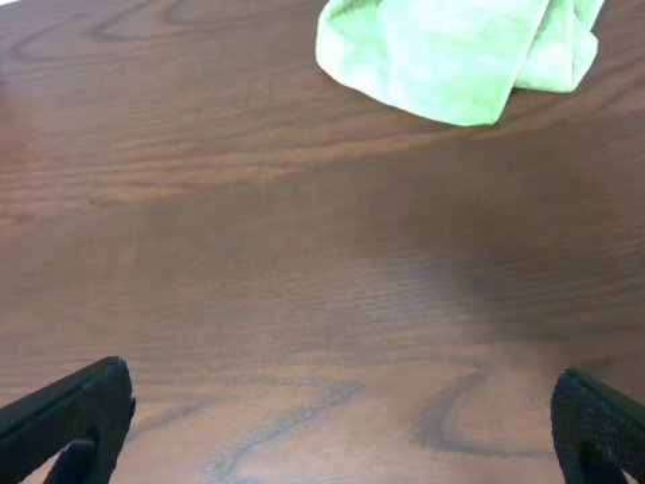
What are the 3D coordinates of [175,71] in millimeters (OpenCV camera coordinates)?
(-153, -177, 458)

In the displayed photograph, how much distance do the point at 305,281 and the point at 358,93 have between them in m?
0.180

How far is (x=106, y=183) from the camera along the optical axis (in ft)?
1.365

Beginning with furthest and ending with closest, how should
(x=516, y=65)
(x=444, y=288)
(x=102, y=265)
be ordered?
(x=102, y=265) → (x=516, y=65) → (x=444, y=288)

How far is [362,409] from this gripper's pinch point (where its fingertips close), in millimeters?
205

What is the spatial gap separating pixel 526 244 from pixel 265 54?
30.8cm

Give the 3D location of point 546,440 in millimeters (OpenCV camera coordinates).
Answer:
(133, 118, 253)

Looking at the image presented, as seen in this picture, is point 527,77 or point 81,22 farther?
point 81,22

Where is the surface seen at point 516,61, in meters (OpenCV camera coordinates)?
(0.152, -0.142, 0.333)

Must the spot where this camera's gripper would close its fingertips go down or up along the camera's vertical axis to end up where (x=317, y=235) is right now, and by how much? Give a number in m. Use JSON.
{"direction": "up", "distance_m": 0.039}

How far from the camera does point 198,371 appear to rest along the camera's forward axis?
0.321m

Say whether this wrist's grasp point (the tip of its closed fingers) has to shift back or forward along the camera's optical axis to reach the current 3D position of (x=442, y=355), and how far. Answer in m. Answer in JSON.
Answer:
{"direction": "forward", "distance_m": 0.191}

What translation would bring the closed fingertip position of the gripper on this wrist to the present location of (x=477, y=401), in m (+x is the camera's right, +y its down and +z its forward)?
(0.094, 0.066, 0.175)

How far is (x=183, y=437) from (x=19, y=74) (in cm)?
46.9

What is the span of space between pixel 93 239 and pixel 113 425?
13.53 inches

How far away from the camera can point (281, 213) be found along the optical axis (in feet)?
1.177

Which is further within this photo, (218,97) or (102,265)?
(218,97)

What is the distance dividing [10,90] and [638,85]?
0.633m

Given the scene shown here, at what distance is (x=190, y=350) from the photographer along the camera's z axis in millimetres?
329

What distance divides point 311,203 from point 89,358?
212mm

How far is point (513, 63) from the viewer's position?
0.334 m

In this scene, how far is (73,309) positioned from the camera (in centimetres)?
36.8

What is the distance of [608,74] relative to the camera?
1.116 ft

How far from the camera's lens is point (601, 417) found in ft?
0.251

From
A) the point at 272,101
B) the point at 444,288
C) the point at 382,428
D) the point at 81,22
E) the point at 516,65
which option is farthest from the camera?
the point at 81,22

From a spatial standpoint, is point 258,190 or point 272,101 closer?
point 258,190

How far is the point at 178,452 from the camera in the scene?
0.302 metres
